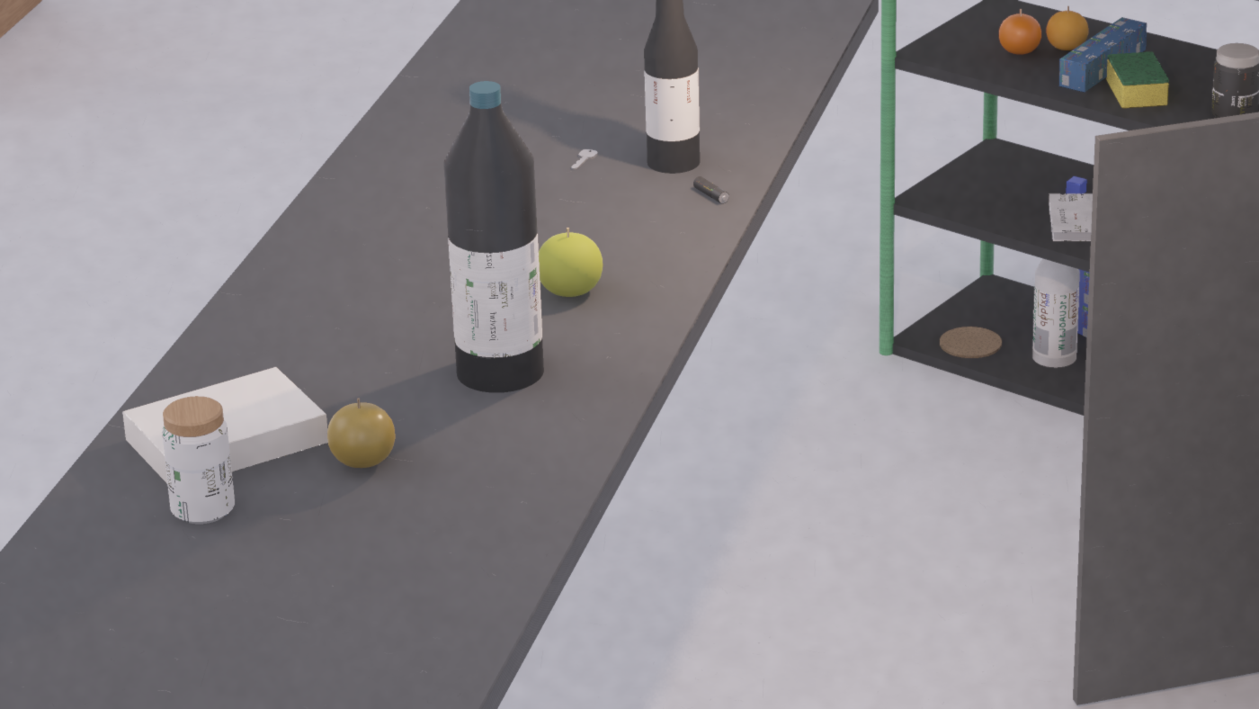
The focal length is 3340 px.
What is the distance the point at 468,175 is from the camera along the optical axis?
321.3cm

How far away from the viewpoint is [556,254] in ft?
11.36

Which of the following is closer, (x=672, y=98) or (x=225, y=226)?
(x=672, y=98)

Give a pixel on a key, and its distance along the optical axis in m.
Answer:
[584,157], 3.794 m

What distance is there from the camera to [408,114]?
392.1 cm

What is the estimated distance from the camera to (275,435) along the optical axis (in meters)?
3.20

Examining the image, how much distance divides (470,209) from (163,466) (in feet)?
1.26

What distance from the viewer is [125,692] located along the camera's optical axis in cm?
286.9

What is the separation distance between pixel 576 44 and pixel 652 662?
0.81 metres

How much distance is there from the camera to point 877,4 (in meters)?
4.21

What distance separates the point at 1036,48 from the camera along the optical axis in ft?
15.74

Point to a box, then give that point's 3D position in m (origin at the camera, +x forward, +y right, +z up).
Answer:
(249,416), at (3.225, -0.367, -0.059)

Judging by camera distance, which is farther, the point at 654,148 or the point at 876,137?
the point at 876,137

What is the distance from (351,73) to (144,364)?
1112mm

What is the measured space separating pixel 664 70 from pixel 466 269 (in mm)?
531

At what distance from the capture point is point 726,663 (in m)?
4.29

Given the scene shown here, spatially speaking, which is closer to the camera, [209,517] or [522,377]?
[209,517]

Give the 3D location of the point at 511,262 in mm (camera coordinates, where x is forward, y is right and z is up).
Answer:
(3255, -115, 90)

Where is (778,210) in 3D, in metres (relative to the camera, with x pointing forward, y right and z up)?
(5.459, 0.243, 0.236)
